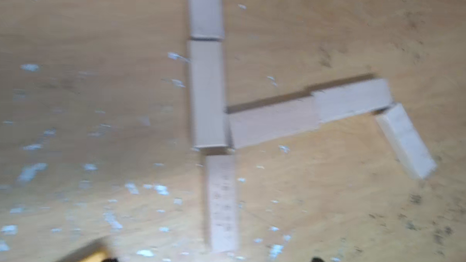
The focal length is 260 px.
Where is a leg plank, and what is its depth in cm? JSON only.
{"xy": [221, 207], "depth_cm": 21.8}
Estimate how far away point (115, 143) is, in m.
0.216
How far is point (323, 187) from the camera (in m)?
0.252
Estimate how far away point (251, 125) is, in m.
0.232
